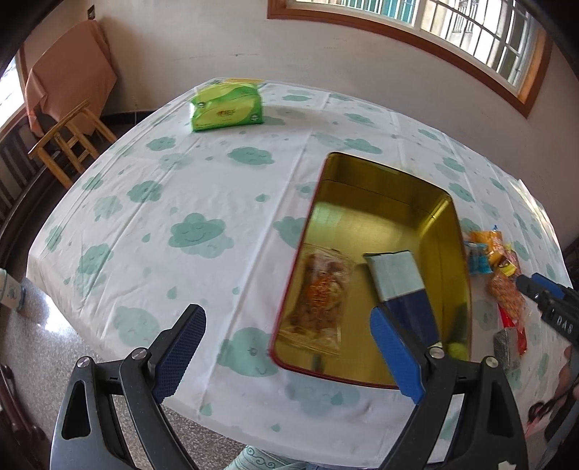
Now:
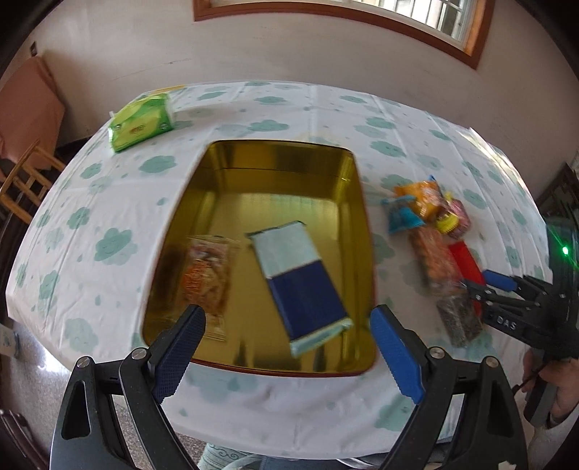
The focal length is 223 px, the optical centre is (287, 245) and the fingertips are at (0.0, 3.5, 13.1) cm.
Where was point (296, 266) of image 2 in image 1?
[408, 292]
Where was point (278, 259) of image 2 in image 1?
[394, 283]
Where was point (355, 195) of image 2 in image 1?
[450, 235]
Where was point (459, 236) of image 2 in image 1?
[511, 283]
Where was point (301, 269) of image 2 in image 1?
[411, 295]
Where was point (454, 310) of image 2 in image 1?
[506, 343]
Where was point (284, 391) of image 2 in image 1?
[381, 404]
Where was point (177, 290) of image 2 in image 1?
[297, 301]
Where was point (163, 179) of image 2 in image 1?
[260, 174]
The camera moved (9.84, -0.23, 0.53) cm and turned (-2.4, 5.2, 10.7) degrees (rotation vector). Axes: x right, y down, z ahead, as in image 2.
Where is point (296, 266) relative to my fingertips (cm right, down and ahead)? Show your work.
In image 1: (408, 292)
Lens distortion: too large to triangulate
Depth ≈ 19.9 cm
Right of the camera = (x - centre x) × depth / focal length = (296 - 287) × 19.9 / 223 = 0.8 cm
Down from the camera = (y - centre y) × depth / focal length = (266 - 245) × 19.9 / 223 = 1.9 cm
From the fingertips = (right, down, depth) - fingertips = (0.8, 1.9, 19.9) - (0.0, 3.5, 13.1) = (0.8, -1.6, 6.8) cm
Is that point where the fingertips would close? no
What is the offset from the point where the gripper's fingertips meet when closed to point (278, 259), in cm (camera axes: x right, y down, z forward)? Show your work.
In image 1: (394, 283)
Lens distortion: too large to triangulate
Depth ≈ 20.2 cm
Right of the camera = (x - centre x) × depth / focal length = (278 - 287) × 20.2 / 223 = -0.8 cm
Down from the camera = (y - centre y) × depth / focal length = (259 - 245) × 20.2 / 223 = 1.3 cm
From the fingertips = (right, down, depth) - fingertips = (-0.8, 1.3, 20.2) - (0.0, 3.5, 13.1) = (-0.8, -2.2, 7.1) cm
Is that point where the fingertips would close? no
